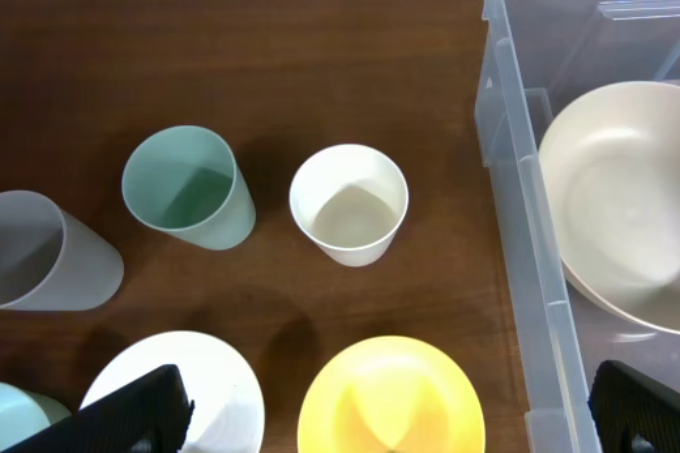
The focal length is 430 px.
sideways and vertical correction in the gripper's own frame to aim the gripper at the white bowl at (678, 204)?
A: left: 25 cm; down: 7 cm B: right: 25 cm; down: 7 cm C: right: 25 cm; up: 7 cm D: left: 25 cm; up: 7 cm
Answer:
B
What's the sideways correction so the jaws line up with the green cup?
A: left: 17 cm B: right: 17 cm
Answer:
A
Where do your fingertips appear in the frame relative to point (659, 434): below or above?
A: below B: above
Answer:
B
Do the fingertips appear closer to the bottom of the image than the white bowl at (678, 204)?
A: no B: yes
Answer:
B
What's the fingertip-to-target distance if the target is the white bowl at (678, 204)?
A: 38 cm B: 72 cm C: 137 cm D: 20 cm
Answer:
A
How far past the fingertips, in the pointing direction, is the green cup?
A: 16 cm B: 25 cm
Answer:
B
